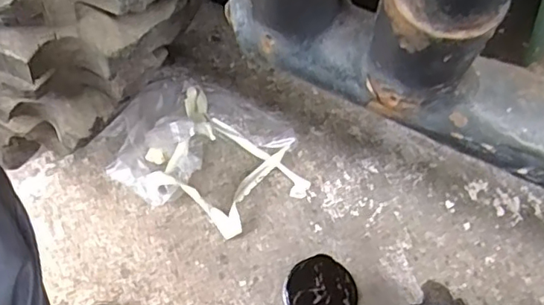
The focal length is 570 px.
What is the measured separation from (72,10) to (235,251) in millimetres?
386

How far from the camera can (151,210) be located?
0.707 meters

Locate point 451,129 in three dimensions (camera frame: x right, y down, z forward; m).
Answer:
(0.088, -0.012, 0.280)

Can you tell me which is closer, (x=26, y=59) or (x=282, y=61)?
(x=282, y=61)

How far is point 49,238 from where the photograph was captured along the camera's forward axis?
0.686 m

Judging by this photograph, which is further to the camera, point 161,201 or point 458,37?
point 161,201

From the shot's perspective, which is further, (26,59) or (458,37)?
(26,59)

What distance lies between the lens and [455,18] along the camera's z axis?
0.689ft

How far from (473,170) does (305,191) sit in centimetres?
22.2

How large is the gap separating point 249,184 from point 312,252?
4.48 inches

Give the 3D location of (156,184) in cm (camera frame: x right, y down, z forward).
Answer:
(-13.6, 3.8, 67.1)

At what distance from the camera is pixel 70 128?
0.472 metres

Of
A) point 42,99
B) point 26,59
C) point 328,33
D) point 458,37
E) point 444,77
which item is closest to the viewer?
point 458,37

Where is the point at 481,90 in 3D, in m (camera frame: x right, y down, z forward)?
(0.101, -0.030, 0.272)

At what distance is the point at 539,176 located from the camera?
27.4 cm

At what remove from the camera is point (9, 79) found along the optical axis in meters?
0.419

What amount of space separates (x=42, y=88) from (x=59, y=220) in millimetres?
305

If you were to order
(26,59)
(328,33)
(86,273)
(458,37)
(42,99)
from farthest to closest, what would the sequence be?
(86,273) → (42,99) → (26,59) → (328,33) → (458,37)

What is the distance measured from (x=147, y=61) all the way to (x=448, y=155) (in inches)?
17.35

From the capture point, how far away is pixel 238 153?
0.750 meters

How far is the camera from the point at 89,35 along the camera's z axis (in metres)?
0.393

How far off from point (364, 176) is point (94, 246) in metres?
0.348

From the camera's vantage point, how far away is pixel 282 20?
0.264 metres
